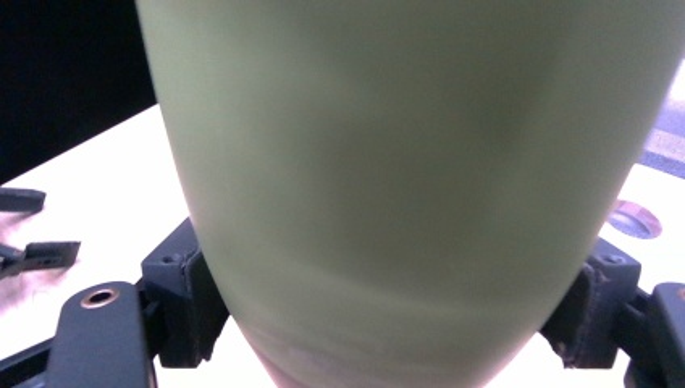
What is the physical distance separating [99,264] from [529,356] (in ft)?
1.215

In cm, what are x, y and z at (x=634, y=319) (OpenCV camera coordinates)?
(5.6, 2.4, 6.7)

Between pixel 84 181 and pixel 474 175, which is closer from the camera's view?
pixel 474 175

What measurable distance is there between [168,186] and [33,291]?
0.148 m

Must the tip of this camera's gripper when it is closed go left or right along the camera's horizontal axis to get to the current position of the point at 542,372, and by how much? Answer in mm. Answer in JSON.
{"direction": "right", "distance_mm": 131}

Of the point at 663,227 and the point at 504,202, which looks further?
the point at 663,227

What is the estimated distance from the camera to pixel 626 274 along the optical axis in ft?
0.222

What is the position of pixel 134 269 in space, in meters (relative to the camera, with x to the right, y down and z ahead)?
(-0.189, 0.069, 0.319)

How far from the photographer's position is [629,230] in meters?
0.320

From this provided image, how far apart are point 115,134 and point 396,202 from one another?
0.525m

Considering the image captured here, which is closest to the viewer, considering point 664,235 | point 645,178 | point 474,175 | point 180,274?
point 474,175

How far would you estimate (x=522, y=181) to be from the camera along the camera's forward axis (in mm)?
44

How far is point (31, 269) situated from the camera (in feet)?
0.935

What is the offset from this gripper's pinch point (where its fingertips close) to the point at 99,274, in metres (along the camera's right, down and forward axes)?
(-0.228, 0.066, 0.203)

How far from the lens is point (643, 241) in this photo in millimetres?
310

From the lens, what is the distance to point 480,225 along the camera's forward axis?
1.84 inches

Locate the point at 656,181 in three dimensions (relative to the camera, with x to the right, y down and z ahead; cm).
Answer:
(32.2, -1.2, 35.7)

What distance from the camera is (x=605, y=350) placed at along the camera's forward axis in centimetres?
7.3

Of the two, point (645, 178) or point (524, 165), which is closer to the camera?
point (524, 165)

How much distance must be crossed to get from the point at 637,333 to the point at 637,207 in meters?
0.354

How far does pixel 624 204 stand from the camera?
340 mm

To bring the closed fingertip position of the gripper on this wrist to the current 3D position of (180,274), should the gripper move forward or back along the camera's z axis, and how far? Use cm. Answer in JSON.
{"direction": "back", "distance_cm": 4.3}

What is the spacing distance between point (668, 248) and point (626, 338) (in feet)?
1.079

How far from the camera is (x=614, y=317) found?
0.231 ft

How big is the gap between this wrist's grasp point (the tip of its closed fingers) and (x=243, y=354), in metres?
0.206

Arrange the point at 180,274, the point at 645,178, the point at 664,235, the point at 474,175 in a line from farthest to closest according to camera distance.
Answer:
the point at 645,178 → the point at 664,235 → the point at 180,274 → the point at 474,175
